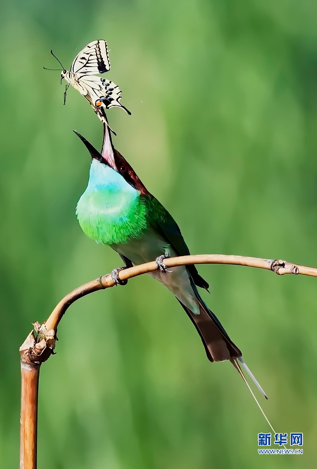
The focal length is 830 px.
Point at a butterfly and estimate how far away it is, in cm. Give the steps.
Location: (89, 78)
Edges: (82, 49), (104, 121)
Size in the image = √((104 − 82)² + (121 − 49)²) = 75 px
Physical size ≈ 5.8 cm
Depth = focal length × physical size / size in the image = 830 × 5.8 / 75 = 64.2 cm
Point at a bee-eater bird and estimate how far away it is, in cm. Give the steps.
Location: (147, 240)
Edges: (76, 133), (265, 395)
Size in the image = √((265 − 76)² + (395 − 133)²) = 323 px
Physical size ≈ 24.2 cm
Depth = focal length × physical size / size in the image = 830 × 24.2 / 323 = 62.2 cm
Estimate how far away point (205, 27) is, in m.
0.804
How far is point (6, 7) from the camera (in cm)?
82.5
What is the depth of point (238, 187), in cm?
79.0
